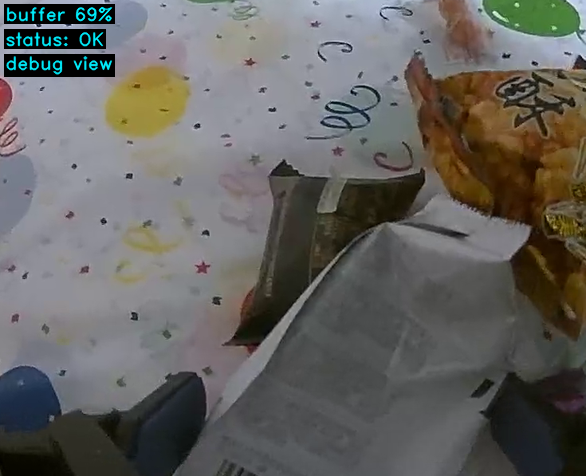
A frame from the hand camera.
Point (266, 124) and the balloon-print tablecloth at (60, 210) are 3.8 in apart.
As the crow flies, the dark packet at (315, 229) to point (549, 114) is 3.0 in.
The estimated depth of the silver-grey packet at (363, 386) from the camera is 5.3 in.
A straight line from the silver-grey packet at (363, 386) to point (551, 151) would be 2.9 in long.
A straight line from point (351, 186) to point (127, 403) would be 4.1 in long.
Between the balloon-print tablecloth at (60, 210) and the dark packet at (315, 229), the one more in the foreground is the dark packet.
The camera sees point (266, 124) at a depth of 9.8 in.
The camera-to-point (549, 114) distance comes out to 5.7 in.
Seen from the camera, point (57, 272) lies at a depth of 8.9 in.
